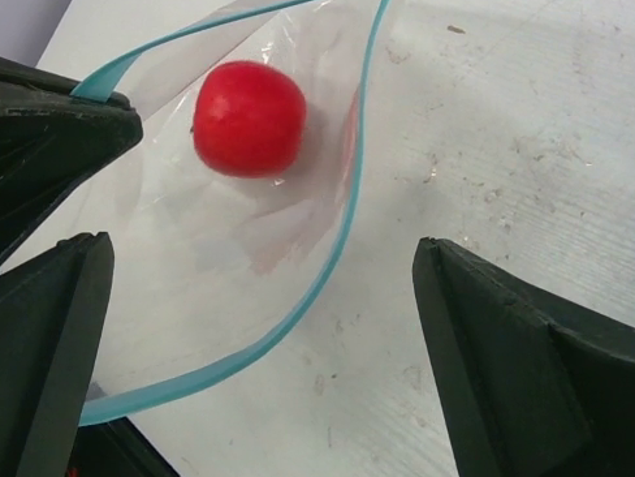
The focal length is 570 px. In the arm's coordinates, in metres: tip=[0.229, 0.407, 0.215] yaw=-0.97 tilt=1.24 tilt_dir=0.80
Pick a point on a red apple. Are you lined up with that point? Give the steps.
Red apple: pixel (251, 107)
Where the gripper would land if it went straight down: (449, 308)
Gap right in the image ≈ -0.091 m
Gap up in the image ≈ 0.117 m
Image right, in the arm's axes = (cos(yaw), sin(yaw)) = (cos(-0.97), sin(-0.97)) = (0.565, -0.825)
Image up, in the arm's axes = (-sin(yaw), cos(yaw)) = (0.825, 0.565)
Move = gap right * image right + gap up * image up = -0.091 * (0.565, -0.825) + 0.117 * (0.825, 0.565) = (0.045, 0.141) m
Goal = tip + move = (0.229, 0.407) + (0.045, 0.141) = (0.274, 0.548) m
Length of the move = sqrt(0.045^2 + 0.141^2) = 0.148 m
Lined up (within 0.02 m)? 0.148 >= 0.02, so no
